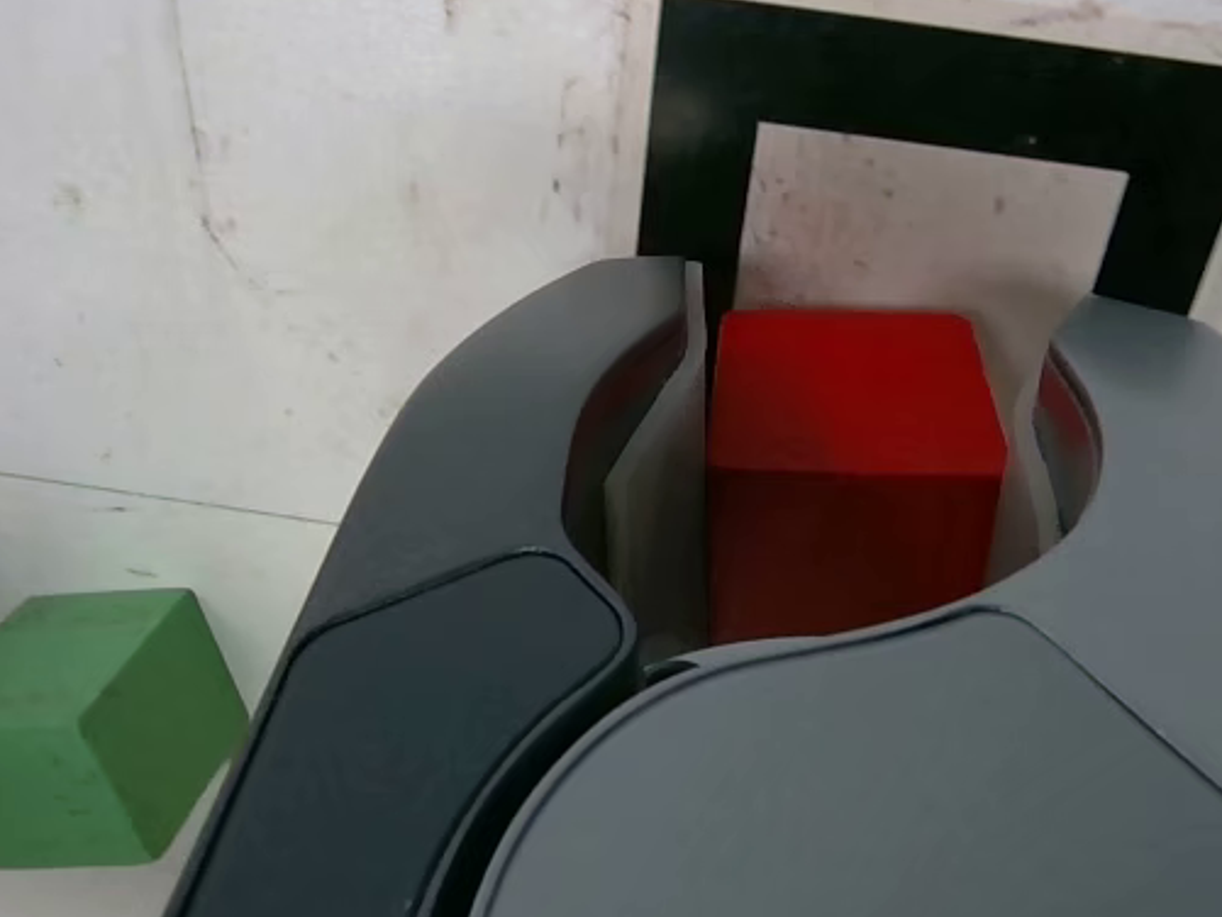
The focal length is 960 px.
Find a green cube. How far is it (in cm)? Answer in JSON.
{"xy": [69, 725], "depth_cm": 17.6}
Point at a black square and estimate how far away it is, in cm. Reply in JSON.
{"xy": [952, 81], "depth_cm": 15.0}
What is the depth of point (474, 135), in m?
0.160
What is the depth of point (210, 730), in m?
0.212
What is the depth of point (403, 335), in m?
0.178
